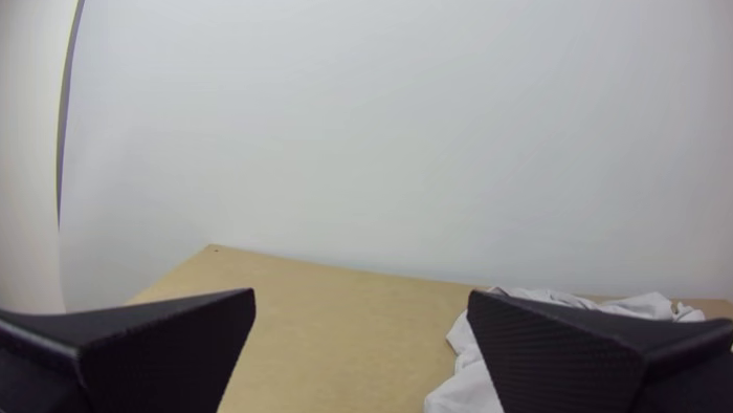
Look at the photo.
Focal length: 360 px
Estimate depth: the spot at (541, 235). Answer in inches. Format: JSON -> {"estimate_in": 22.9}
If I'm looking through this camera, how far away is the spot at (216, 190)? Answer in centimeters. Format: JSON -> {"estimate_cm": 55.9}
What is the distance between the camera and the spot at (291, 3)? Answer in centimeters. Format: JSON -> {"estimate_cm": 50.2}
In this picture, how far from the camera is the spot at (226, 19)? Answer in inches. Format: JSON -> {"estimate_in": 19.9}
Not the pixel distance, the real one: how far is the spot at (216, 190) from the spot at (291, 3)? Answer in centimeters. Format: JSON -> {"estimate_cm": 32.7}
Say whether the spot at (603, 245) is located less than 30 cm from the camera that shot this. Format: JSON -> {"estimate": false}
